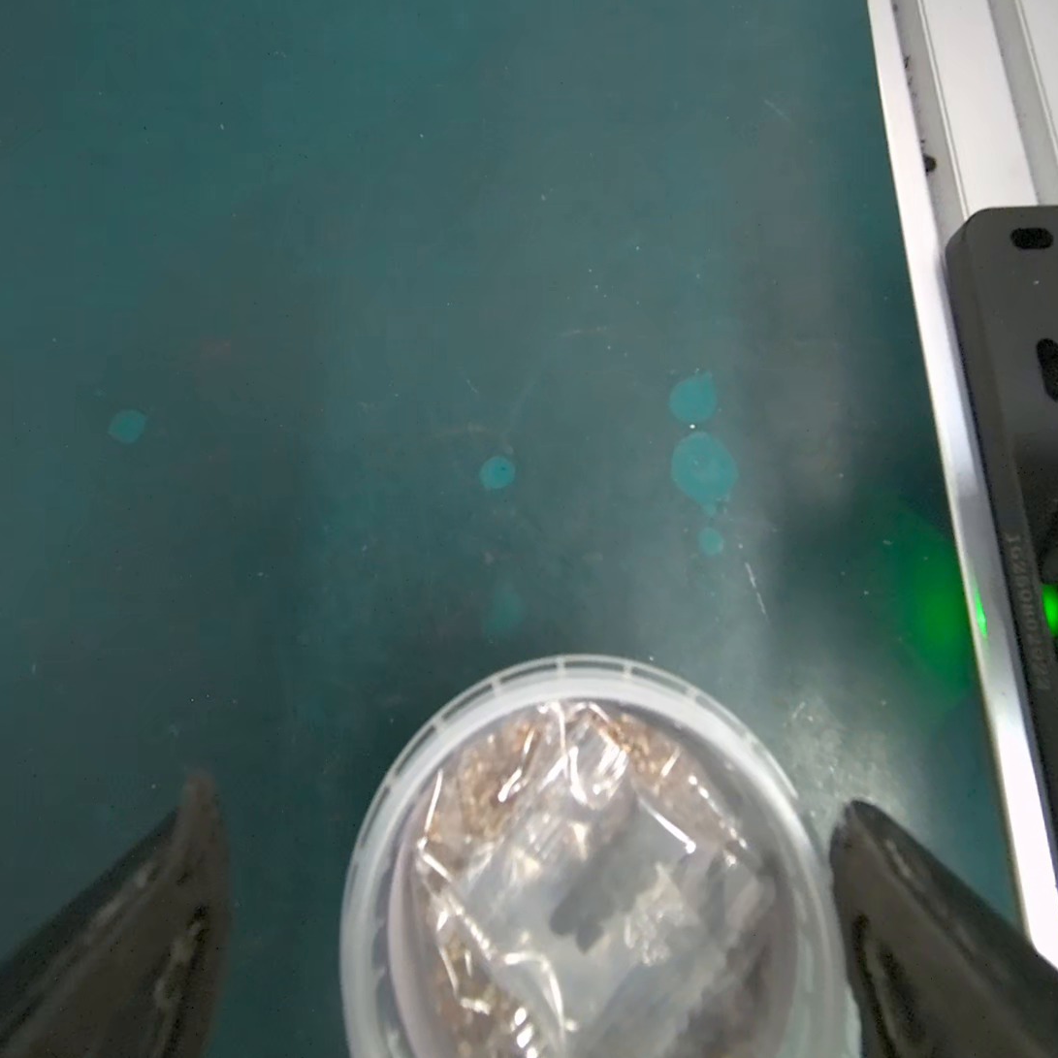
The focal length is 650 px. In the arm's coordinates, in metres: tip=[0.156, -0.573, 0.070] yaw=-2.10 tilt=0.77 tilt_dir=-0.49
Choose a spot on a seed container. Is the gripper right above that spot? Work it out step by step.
Seed container: pixel (593, 871)
Going straight down, the gripper lands at: (531, 836)
Offset right in the image ~ 0.009 m
Offset up in the image ~ -0.003 m
Image right, in the arm's axes = (cos(yaw), sin(yaw)) = (cos(-2.10), sin(-2.10)) = (-0.505, -0.863)
Image up, in the arm's axes = (-sin(yaw), cos(yaw)) = (0.863, -0.505)
Move = offset right * image right + offset up * image up = 0.009 * (-0.505, -0.863) + (-0.003) * (0.863, -0.505) = (-0.007, -0.006) m
Goal = tip + move = (0.156, -0.573) + (-0.007, -0.006) = (0.149, -0.579) m
Distance to move = sqrt((-0.007)**2 + (-0.006)**2) = 0.009 m
Lined up (within 0.02 m)? 0.009 < 0.02, so yes
